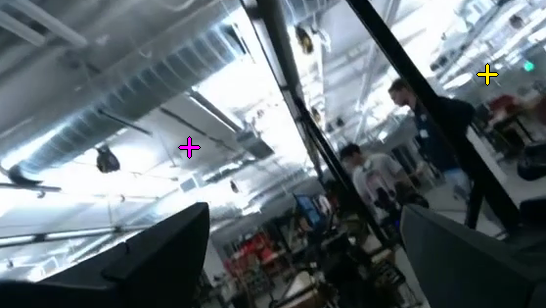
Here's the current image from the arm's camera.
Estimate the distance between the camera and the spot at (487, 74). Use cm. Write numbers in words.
Four hundred sixty-one centimetres.

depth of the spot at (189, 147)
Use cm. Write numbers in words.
Five hundred one centimetres.

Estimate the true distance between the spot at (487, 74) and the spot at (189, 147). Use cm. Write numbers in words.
Four hundred sixty-five centimetres.

